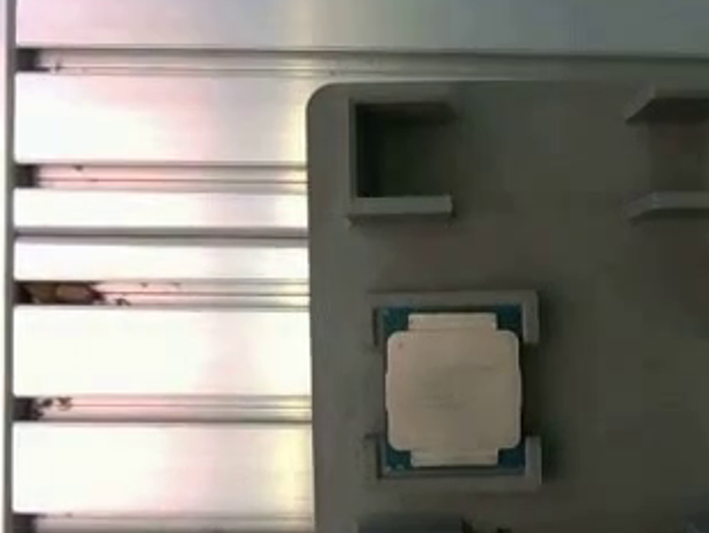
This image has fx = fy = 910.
the cpu at (453, 384) observed depth (mm): 287
depth reading for the tray at (643, 405) (mm): 297
distance from camera to point (689, 205) (mm): 260
Distance (the tray at (643, 405), the cpu at (453, 384)) (mm): 67
